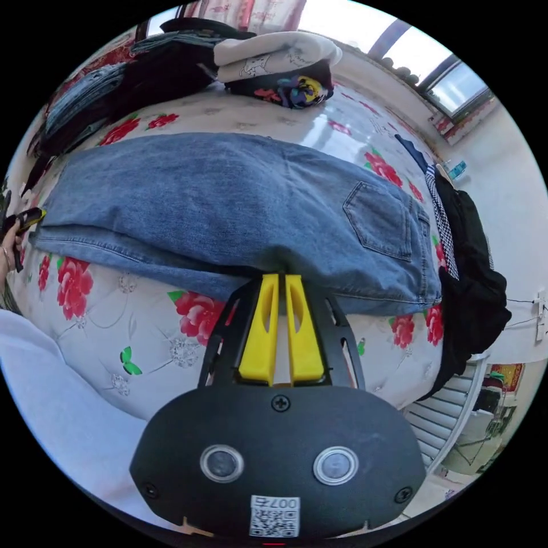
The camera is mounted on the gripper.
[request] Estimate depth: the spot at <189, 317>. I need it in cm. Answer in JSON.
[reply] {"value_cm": 16.7}
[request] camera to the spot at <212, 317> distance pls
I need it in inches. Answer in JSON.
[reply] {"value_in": 6.8}
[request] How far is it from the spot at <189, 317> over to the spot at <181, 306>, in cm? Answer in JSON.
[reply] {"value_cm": 1.5}
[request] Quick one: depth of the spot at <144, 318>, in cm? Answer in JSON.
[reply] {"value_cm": 15.3}
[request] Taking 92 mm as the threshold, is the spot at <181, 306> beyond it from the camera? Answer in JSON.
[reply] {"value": true}
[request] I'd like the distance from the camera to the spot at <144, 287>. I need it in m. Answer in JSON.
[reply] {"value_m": 0.159}
